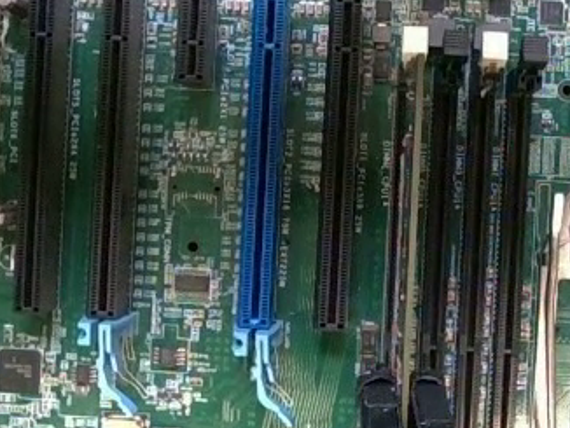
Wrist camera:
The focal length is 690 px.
How far apart are the ram at (403, 283) and the motherboard at (191, 231) in real space, point to point, in cm? No need to be exact.
=> 6
distance camera the point at (212, 142)
(Unit: cm) No need to be exact.
=> 19
Distance of the ram at (403, 283) from the lens, in cm? No need to be exact.
=> 19
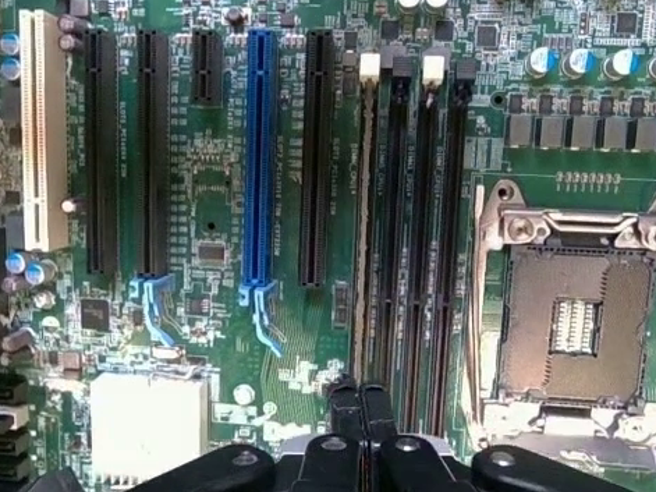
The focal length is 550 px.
How far apart are the CPU socket at (574, 324) and the point at (392, 74) in real space, point to point, in cm? No need to be exact.
=> 11
distance camera the CPU socket at (574, 324)
(Unit: cm) No need to be exact.
=> 20
Distance of the point at (612, 416) from the lens, in cm? No need to be exact.
=> 20
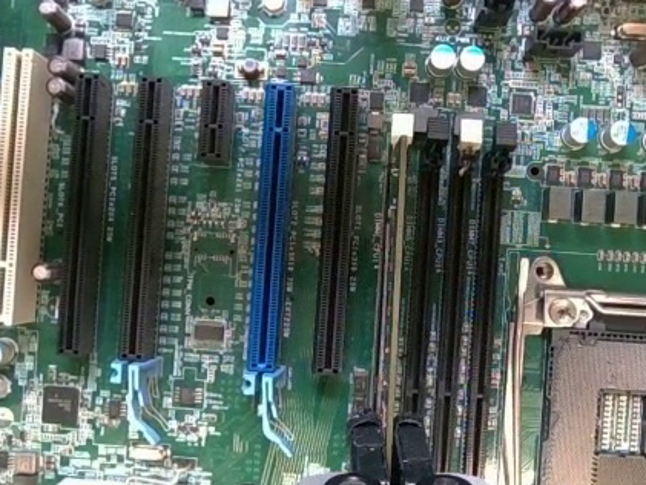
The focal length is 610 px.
How far apart are the ram at (393, 275) and the open processor socket at (620, 407) in real space, point to point, in cm? No need to be exact.
=> 8
distance camera the pale latch at (402, 126)
(Unit: cm) No need to be exact.
=> 18
Distance of the ram at (393, 275) from the lens, in cm? No need to be exact.
=> 19
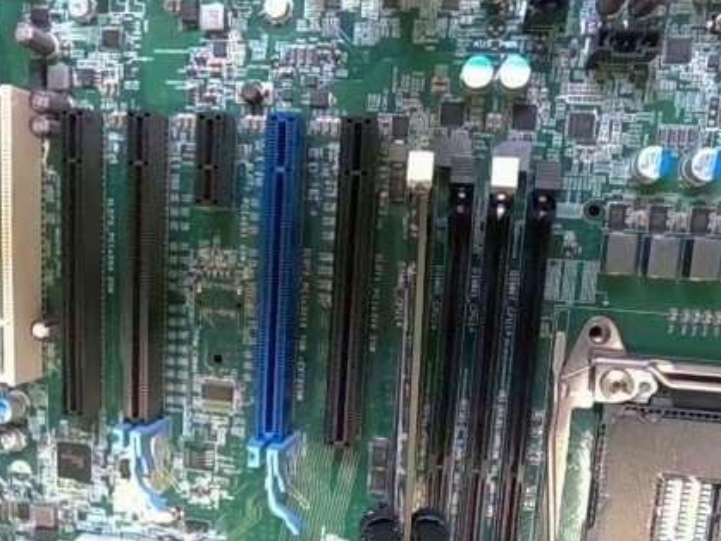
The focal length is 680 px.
How far apart are the ram at (412, 345) and the green motherboard at (210, 362) in real space, point to point, in cm? No need to be exact.
=> 6
distance camera the square metal-framed CPU socket at (694, 500)
(Unit: cm) No need to be exact.
=> 18
Distance of the point at (544, 435) from the lens, in cm? No need to be exact.
=> 18
